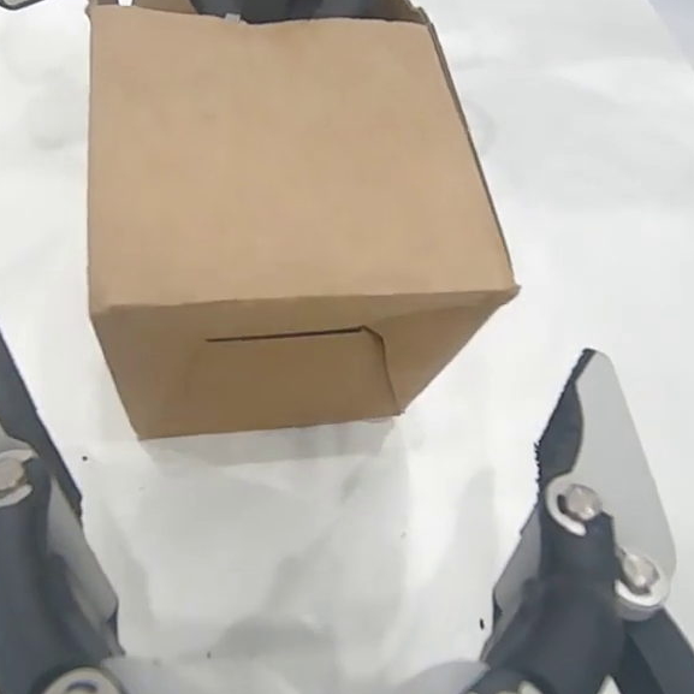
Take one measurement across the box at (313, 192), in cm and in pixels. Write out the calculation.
Actual span ≈ 7.6 cm
Endpoints: (88, 197), (486, 189)
Apparent span = √((486 - 88)² + (197 - 189)²) = 398 px
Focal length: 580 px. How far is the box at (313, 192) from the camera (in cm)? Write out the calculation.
Depth = focal length · actual span / apparent span = 580 · 7.6 / 398 = 11.1 cm
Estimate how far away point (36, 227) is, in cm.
20.8
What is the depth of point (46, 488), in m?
0.080
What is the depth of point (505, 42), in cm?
34.8
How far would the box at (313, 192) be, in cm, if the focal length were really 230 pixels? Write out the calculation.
Depth = focal length · actual span / apparent span = 230 · 7.6 / 398 = 4.4 cm
